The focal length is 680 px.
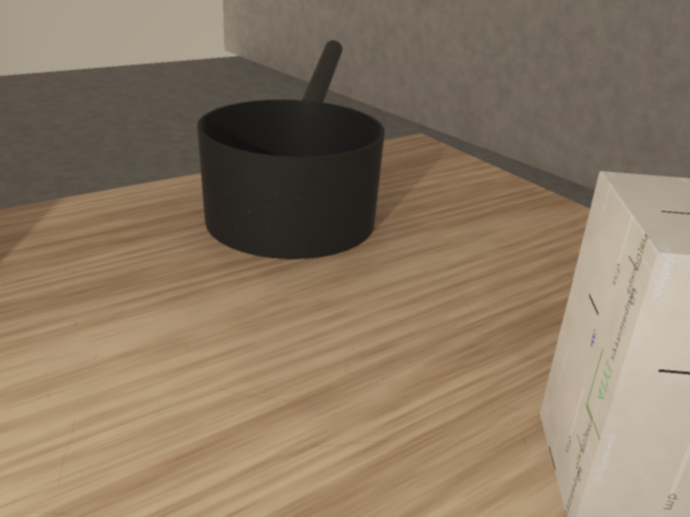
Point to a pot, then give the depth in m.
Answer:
(291, 188), 0.562 m

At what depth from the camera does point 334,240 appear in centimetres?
60.0

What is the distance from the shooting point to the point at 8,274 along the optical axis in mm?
549

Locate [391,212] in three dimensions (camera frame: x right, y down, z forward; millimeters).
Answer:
(48, -47, 694)

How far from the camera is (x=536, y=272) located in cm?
59.9

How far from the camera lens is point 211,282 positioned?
1.820 ft

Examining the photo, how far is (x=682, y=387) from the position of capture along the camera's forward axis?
0.30m

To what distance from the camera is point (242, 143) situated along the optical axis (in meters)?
0.69

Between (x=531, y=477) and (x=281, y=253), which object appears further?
(x=281, y=253)

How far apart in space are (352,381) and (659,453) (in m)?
0.20

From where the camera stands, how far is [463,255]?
2.031 ft

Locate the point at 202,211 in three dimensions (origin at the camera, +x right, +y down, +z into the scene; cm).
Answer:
(-14.0, -4.6, 67.2)

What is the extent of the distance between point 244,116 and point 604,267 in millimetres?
442

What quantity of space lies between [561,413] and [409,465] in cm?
9.2

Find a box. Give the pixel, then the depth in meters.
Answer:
(664, 345), 0.292 meters

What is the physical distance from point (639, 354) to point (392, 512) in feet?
0.50

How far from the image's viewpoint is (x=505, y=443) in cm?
40.8
